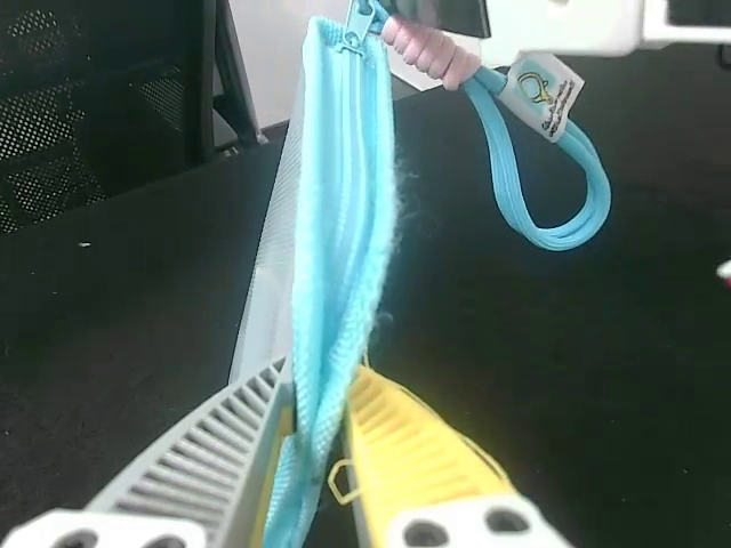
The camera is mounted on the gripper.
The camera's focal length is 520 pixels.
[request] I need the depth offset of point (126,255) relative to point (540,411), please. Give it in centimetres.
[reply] 14.9 centimetres
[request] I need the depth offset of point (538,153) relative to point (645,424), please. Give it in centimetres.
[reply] 18.6 centimetres
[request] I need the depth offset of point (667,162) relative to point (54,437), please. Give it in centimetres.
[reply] 11.4 centimetres
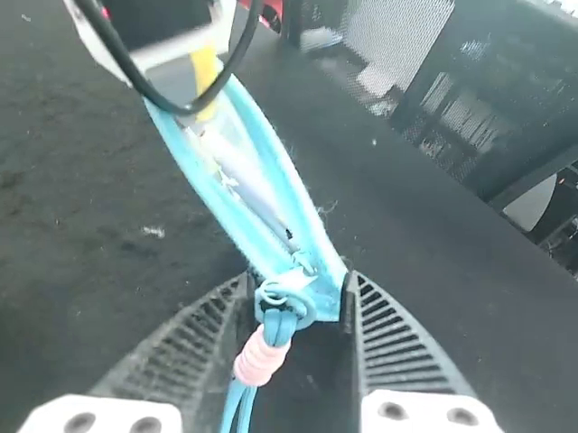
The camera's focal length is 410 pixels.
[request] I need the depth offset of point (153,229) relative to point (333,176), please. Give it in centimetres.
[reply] -11.7 centimetres
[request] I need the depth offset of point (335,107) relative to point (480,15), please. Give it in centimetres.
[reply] 11.0 centimetres
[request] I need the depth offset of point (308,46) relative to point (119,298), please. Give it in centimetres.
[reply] 32.0 centimetres
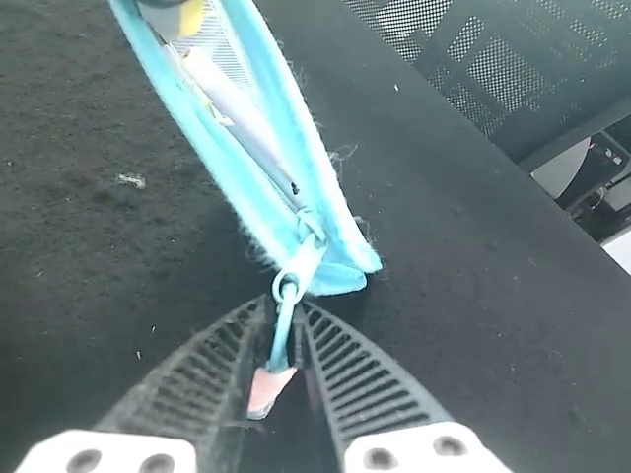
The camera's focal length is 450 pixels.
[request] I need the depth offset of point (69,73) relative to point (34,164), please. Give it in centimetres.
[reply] 4.8 centimetres
